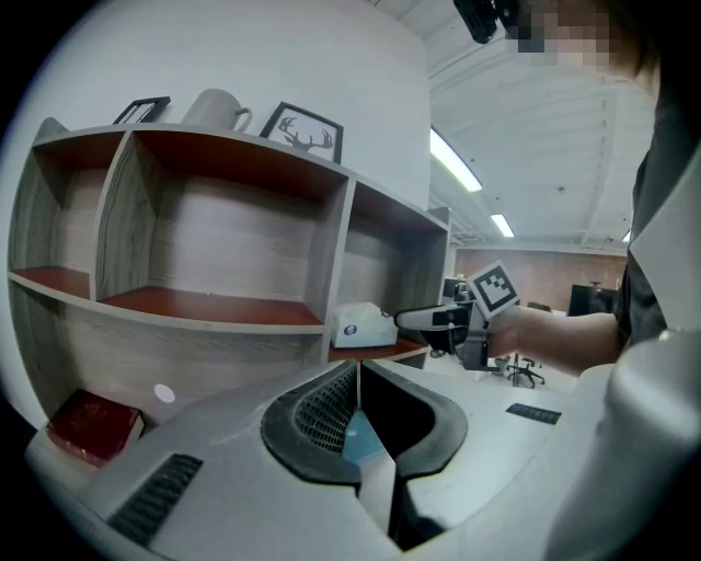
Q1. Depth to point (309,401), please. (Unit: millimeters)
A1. 62 mm

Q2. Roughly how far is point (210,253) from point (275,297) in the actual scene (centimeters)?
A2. 13.9 cm

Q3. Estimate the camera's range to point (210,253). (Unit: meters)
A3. 0.228 m

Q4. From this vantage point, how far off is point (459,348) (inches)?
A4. 8.7 in

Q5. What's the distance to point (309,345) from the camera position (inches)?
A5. 10.1 in

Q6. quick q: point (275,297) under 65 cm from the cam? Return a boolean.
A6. true

